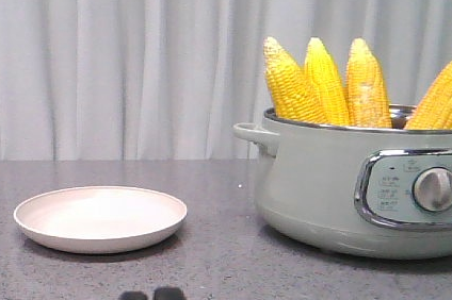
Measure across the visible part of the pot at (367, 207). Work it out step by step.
Real size ≈ 12.1 cm
Opposite edges: (367, 128), (367, 255)
Size in pixels = 255 - 128 = 127 px
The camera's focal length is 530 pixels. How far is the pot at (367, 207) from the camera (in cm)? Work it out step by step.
Distance = focal length × real size / size in pixels = 530 × 12.1 / 127 = 50.5 cm
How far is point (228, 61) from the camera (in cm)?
94.7
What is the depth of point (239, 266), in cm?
51.4
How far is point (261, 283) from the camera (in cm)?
47.7
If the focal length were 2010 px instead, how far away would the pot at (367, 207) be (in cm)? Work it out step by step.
Distance = focal length × real size / size in pixels = 2010 × 12.1 / 127 = 191.5 cm
